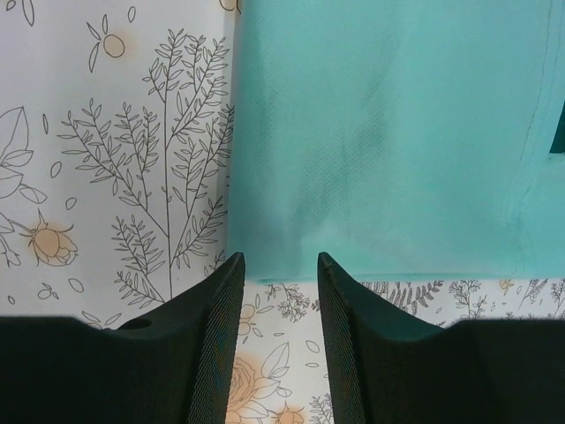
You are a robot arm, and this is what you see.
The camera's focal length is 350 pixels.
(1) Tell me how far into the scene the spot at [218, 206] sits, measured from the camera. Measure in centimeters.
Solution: 17.0 centimeters.
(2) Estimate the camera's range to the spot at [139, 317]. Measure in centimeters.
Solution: 7.9 centimeters.
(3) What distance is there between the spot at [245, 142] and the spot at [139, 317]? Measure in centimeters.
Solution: 10.2 centimeters.
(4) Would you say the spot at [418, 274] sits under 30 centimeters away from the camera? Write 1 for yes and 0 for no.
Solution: 1
